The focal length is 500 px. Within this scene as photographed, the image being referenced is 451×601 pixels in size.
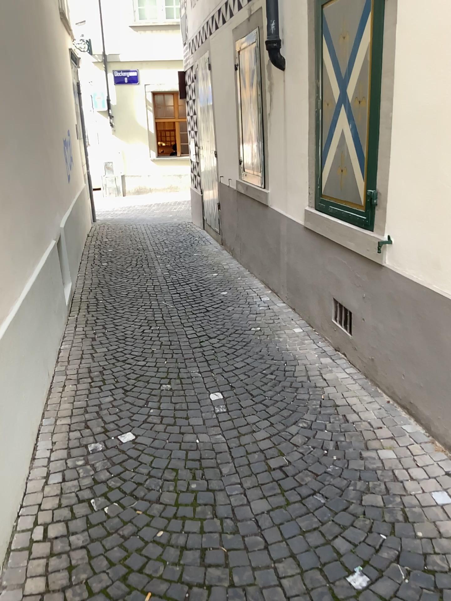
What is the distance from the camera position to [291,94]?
4098mm

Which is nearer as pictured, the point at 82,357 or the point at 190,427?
the point at 190,427

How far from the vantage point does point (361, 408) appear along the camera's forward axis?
2.96 metres

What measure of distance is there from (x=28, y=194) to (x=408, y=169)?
2.36 metres

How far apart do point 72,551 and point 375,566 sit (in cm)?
119

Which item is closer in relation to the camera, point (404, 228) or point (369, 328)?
point (404, 228)

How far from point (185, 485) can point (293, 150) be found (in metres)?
2.94

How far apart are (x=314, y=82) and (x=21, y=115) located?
6.77 feet

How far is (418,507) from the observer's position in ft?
7.13

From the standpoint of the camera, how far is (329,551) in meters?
2.00

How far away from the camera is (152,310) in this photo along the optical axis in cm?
485

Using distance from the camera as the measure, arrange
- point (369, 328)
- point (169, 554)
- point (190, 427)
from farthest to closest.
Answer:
point (369, 328), point (190, 427), point (169, 554)

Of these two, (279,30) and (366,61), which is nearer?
(366,61)

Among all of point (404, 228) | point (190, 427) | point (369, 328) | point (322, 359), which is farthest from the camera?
point (322, 359)

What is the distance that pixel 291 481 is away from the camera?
95.1 inches

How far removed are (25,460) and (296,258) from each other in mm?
2947

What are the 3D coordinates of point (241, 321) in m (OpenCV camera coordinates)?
(0.16, 0.25, 4.50)

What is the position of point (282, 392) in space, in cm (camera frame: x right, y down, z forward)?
(37, 64, 325)

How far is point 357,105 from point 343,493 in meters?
2.23

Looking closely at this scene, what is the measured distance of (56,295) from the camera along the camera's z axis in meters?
4.09

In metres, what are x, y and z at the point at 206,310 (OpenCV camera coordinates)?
(-0.17, 0.16, 4.83)

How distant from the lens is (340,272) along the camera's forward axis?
11.7ft

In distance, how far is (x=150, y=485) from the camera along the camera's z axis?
240cm
